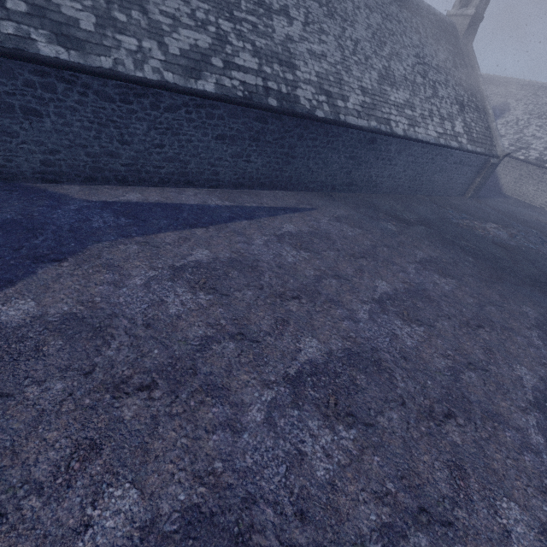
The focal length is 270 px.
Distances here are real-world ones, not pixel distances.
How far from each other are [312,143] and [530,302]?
905 centimetres

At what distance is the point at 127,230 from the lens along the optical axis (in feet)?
21.4

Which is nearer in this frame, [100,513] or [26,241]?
[100,513]

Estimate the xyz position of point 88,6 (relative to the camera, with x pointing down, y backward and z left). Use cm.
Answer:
(-640, -656, 444)

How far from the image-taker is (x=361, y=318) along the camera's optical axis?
5.93m

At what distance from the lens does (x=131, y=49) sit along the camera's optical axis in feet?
22.6

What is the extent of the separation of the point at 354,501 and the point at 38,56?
9.78m

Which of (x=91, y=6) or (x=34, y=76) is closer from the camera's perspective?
(x=34, y=76)

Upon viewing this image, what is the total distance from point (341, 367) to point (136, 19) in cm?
983

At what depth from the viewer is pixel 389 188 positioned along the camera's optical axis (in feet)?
48.5

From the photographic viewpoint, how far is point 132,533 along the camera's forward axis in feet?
8.48

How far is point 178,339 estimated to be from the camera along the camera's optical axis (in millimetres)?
4414

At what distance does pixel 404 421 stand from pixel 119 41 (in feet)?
33.6

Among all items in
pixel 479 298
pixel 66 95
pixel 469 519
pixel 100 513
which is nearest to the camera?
pixel 100 513

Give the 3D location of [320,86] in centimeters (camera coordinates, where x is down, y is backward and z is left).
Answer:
(-700, -1026, -175)

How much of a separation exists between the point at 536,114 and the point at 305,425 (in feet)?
119

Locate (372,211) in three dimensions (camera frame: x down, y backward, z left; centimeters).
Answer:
(-270, -1194, -431)

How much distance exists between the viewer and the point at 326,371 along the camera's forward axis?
4.60m

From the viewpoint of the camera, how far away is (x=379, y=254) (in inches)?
342

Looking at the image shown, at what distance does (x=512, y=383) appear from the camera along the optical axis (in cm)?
540

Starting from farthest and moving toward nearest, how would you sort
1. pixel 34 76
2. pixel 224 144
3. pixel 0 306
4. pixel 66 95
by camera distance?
pixel 224 144, pixel 66 95, pixel 34 76, pixel 0 306

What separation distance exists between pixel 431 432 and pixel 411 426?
0.30 meters

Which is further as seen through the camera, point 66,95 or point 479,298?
point 479,298
